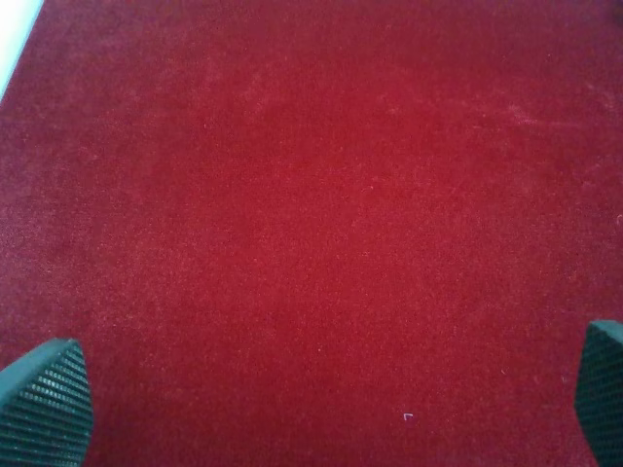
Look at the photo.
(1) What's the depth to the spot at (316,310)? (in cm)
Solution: I'd estimate 38.9 centimetres.
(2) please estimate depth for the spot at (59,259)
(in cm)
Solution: It's 40.8 centimetres away.
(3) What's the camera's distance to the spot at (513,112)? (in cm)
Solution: Estimated at 48.8 centimetres.
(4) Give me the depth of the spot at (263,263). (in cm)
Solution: About 40.8 centimetres.
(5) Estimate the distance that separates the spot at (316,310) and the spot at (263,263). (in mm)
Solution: ~51 millimetres
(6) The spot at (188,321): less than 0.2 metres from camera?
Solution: No
